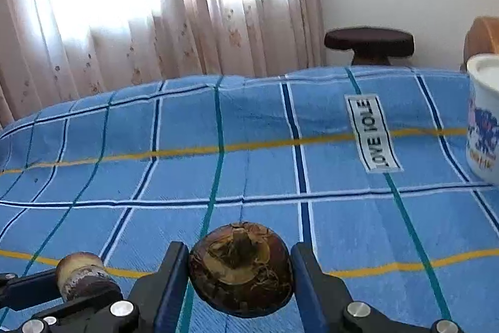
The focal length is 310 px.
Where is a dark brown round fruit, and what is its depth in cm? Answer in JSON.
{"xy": [240, 269], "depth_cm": 10.5}
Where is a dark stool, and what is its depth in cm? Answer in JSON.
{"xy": [373, 46], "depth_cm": 164.6}
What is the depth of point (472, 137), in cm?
21.9
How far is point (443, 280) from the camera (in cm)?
14.7
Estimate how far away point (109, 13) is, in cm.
106.2
